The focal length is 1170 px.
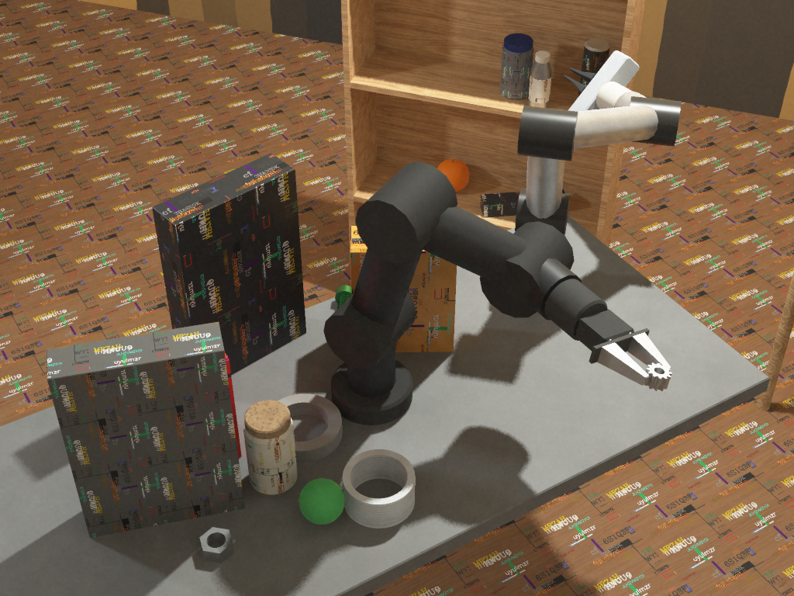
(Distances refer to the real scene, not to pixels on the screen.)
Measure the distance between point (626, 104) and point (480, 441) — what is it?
605 millimetres

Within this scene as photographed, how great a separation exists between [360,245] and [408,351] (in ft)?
0.671

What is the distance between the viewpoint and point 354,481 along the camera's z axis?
156.8 centimetres

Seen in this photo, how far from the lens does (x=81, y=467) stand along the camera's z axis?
1.432 meters

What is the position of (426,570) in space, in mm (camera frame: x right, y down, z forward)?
(58, 539, 2311)

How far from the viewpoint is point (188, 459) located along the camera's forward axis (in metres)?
1.468

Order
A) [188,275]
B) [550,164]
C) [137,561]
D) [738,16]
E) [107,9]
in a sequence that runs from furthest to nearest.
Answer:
[107,9] → [738,16] → [550,164] → [188,275] → [137,561]

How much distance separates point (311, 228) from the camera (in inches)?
125.19

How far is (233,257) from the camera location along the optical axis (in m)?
1.626

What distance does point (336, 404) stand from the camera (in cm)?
167.8

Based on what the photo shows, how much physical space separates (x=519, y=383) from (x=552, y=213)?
0.880 feet

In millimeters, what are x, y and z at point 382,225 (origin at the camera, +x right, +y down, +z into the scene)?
(-18, -88, 1424)

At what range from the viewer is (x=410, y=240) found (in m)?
1.413

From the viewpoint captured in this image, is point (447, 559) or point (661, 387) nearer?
point (661, 387)

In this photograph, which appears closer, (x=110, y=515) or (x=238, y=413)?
(x=110, y=515)

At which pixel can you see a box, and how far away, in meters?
(148, 427), 1.417 meters

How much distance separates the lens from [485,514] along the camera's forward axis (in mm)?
1545

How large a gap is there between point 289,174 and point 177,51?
2490mm
